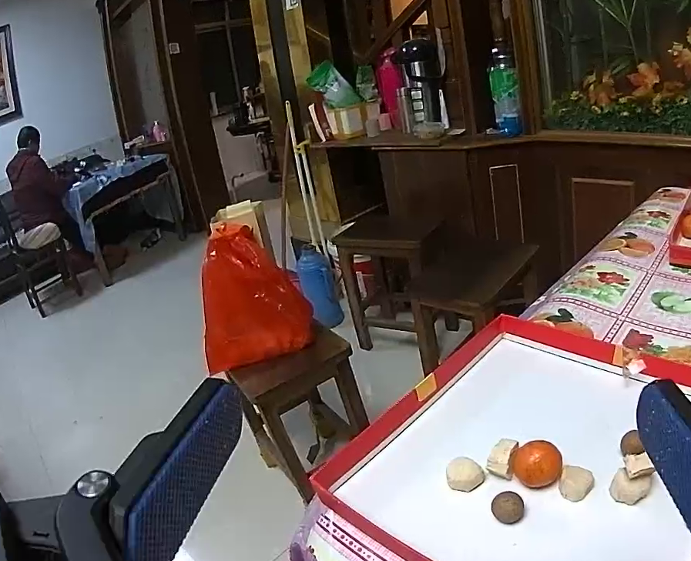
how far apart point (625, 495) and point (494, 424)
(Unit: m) 0.133 m.
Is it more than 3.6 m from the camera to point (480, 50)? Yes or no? No.
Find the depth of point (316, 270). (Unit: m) 2.005 m.
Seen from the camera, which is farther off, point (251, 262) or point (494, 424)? Point (251, 262).
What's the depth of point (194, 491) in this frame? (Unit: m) 0.091 m.
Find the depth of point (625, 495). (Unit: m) 0.255 m.
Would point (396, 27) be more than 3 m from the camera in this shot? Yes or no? No.
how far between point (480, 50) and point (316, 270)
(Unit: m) 1.101 m.
